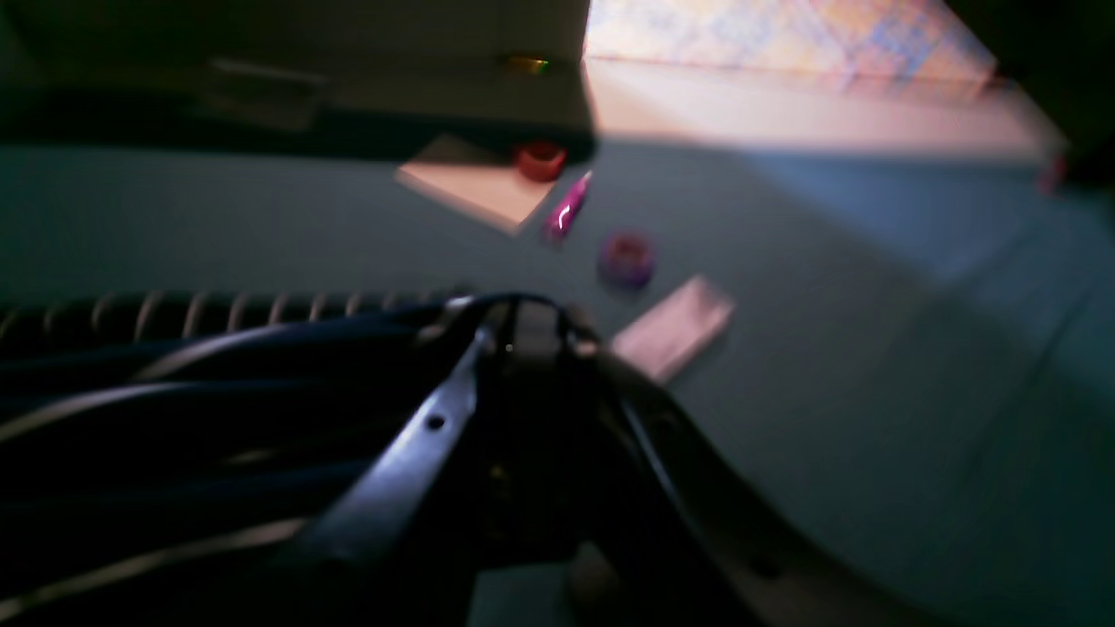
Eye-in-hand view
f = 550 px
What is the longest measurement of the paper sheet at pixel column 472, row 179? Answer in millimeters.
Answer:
Roughly 128 mm.
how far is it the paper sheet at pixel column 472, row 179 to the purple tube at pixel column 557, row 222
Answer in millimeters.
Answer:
Roughly 95 mm.
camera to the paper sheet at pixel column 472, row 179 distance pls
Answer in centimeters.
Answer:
Roughly 52.1 cm.
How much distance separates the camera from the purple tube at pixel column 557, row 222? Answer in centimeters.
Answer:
Roughly 49.9 cm.
